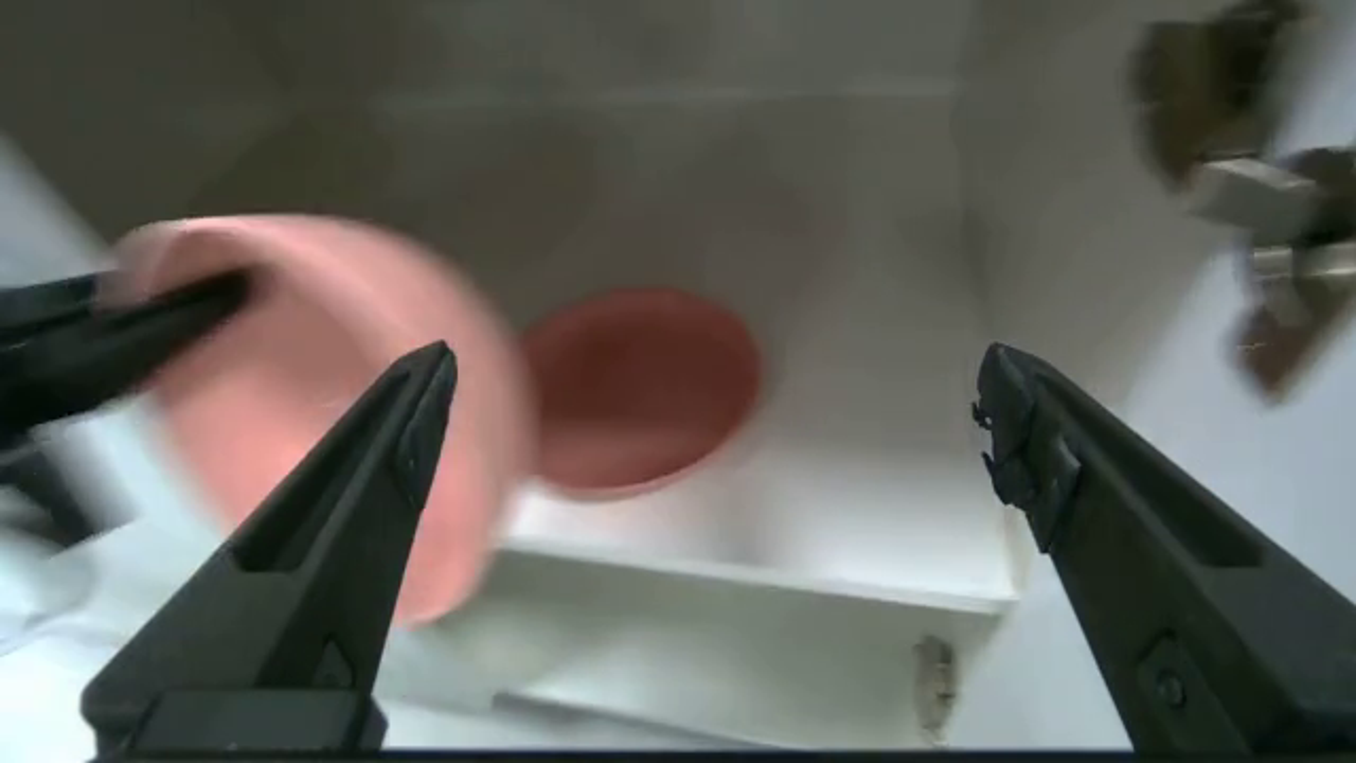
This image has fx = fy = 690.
(1) Am I right that the pink bowl seen at (643, 357) is wider than 9 cm? Write 1 for yes and 0 for no.
Solution: 1
